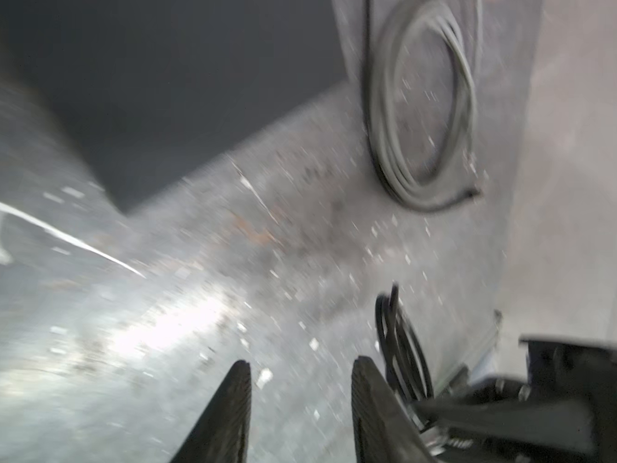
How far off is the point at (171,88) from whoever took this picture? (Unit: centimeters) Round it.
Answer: 13 centimeters or so.
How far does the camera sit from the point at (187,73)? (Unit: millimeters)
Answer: Close to 134 millimeters.
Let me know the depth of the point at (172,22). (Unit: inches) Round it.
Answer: It's 5 inches away.
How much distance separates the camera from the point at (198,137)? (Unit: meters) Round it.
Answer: The point at (198,137) sits about 0.14 meters away.
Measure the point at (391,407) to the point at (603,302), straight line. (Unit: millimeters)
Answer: About 776 millimeters apart.
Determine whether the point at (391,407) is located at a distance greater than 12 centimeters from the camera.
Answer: no
